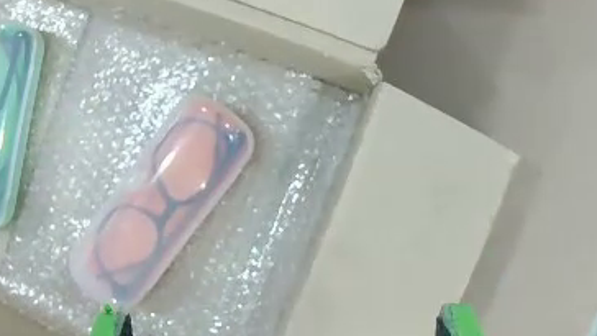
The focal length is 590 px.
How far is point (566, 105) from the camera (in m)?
0.38
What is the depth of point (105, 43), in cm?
43.3
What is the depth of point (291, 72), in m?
0.41
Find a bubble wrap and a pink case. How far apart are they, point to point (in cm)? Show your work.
Bubble wrap: at (117, 77), depth: about 43.2 cm
Pink case: at (204, 148), depth: about 42.2 cm
Offset across the image: about 8.5 cm
Depth offset = 43.2 - 42.2 = 1.0 cm
Distance = sqrt(offset across the image^2 + depth offset^2) = sqrt(8.5^2 + 1.0^2) = 8.6 cm
